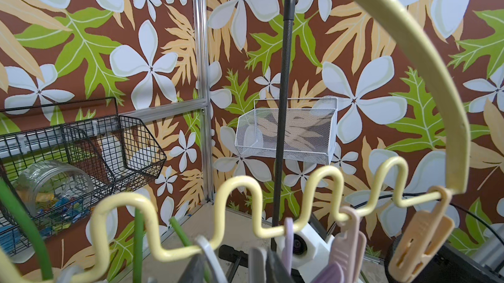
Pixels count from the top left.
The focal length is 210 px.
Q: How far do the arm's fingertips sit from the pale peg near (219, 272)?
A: 0.4 inches
